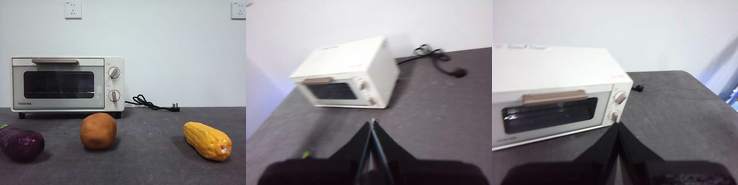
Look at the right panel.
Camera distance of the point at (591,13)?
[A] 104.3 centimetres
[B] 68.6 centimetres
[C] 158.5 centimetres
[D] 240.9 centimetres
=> B
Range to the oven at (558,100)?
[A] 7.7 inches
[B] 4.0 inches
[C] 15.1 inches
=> C
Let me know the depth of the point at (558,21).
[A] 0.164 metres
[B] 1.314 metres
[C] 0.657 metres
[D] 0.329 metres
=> C
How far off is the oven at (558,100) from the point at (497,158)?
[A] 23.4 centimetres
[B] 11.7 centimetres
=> A
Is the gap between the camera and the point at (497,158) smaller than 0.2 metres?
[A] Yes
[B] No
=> B
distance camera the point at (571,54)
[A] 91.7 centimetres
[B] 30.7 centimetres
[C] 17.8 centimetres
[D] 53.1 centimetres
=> D
